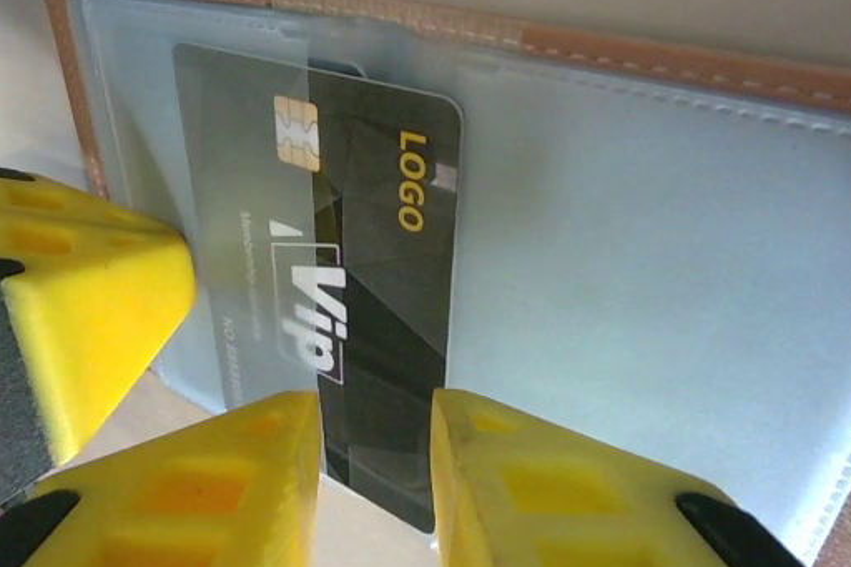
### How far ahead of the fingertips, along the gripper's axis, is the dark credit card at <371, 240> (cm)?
1.8 centimeters

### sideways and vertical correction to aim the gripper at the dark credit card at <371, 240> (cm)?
0.1 centimeters to the left; 2.0 centimeters up

